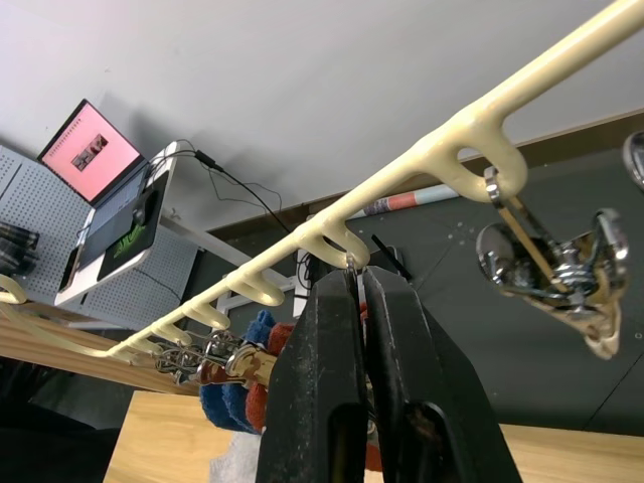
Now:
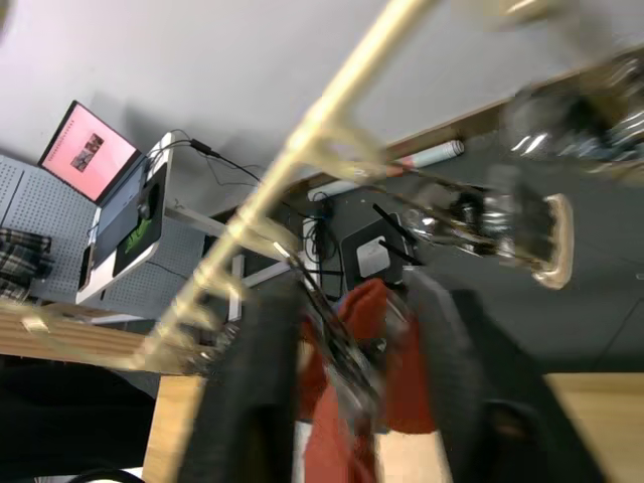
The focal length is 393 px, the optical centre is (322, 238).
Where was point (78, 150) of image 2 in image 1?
[81, 149]
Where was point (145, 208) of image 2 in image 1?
[140, 214]
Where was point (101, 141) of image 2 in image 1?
[105, 142]
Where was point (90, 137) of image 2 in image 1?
[94, 137]
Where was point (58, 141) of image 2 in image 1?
[62, 138]
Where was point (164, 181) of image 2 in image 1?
[163, 189]
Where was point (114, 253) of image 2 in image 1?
[102, 256]
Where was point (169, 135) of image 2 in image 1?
[175, 144]
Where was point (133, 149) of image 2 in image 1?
[136, 154]
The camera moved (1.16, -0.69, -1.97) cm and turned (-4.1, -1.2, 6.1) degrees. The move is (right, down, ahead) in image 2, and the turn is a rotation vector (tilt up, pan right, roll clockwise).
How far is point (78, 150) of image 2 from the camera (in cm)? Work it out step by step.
Match in image 1: (81, 149)
Lens distortion: small
Without the rotation = (81, 149) rotated by (4.1, 1.2, -6.1) degrees = (79, 146)
Disparity in y = 146 - 150 = -4 px, too small to triangulate
Depth by eye ~ 122.4 cm
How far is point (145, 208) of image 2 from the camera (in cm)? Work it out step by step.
Match in image 1: (140, 214)
Lens distortion: small
Without the rotation = (140, 214) rotated by (4.1, 1.2, -6.1) degrees = (146, 205)
Disparity in y = 205 - 208 = -3 px, too small to triangulate
Depth by eye ~ 101.5 cm
